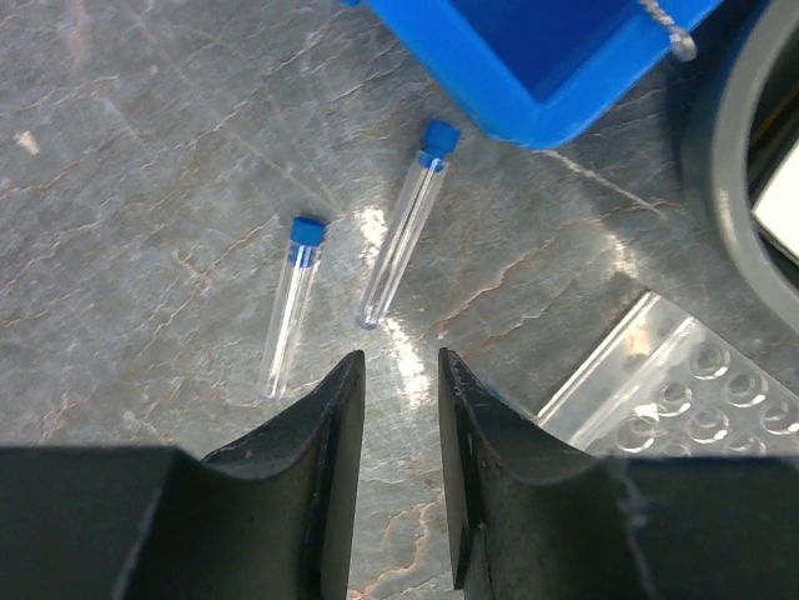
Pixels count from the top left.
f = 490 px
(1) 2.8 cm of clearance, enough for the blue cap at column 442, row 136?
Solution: Yes.
